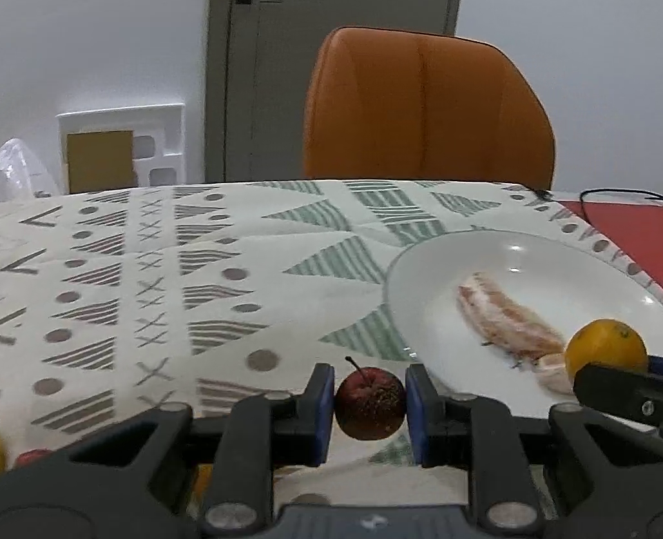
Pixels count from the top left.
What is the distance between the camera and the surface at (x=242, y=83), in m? About 1.514 m from the camera.
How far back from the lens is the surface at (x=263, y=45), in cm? Around 146.5 cm.
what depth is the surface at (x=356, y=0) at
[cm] Close to 144.7 cm.
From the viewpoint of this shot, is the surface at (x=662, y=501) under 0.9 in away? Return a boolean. False
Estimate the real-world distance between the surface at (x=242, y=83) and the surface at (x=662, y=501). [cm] Around 164.1 cm.
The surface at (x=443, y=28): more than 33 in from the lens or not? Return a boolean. True
